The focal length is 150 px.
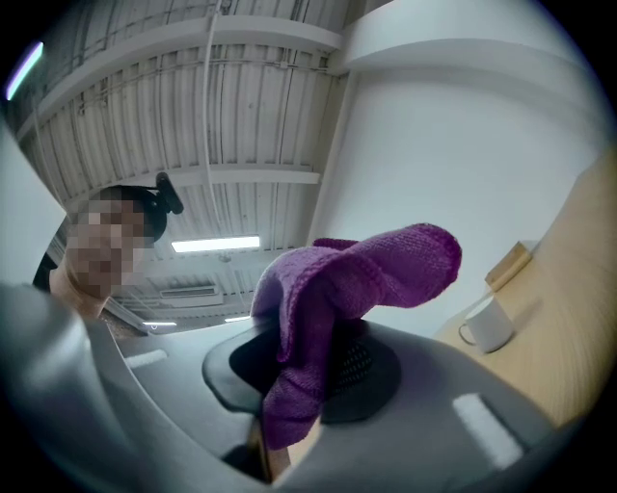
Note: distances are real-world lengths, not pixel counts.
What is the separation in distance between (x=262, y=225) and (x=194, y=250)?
1.12 meters

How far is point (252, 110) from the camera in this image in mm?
1219

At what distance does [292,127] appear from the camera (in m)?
1.48

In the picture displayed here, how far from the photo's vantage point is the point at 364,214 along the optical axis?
4.274 ft

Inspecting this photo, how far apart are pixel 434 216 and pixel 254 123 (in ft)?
6.26

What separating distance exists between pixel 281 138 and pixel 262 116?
33.7 cm

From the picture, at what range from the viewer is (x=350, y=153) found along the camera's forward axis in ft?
4.39

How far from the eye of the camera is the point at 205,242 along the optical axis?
5.207 feet

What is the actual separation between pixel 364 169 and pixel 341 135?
54.0 cm

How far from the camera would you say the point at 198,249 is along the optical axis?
161.6 centimetres

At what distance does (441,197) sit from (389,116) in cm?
73.9

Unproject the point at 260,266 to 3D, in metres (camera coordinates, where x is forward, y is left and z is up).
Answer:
(2.706, 0.897, -0.467)

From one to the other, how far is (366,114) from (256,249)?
8.744 feet

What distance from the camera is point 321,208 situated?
78.36 inches

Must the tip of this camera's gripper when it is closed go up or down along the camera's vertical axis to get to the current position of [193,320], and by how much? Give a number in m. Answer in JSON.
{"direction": "down", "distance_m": 2.285}

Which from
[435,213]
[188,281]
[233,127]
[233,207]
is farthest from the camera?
[188,281]

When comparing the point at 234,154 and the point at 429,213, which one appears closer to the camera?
the point at 429,213

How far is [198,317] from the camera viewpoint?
3497 mm

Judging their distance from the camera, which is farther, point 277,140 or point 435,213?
point 277,140

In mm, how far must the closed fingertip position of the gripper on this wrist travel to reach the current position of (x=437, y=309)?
1124

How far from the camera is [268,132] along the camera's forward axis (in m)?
1.45

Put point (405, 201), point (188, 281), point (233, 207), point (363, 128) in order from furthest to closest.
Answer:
1. point (188, 281)
2. point (233, 207)
3. point (363, 128)
4. point (405, 201)

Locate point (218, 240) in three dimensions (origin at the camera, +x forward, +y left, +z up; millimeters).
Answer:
(1633, 1095, 21)

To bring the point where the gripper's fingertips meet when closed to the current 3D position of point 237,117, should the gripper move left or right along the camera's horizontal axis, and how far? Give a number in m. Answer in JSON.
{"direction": "left", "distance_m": 0.763}

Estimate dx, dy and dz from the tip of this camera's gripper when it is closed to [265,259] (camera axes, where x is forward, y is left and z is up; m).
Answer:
(2.616, 0.797, -0.284)

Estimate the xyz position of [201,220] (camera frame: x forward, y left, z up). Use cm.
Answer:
(195.5, 164.5, 32.4)

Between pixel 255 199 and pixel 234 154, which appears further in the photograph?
pixel 255 199
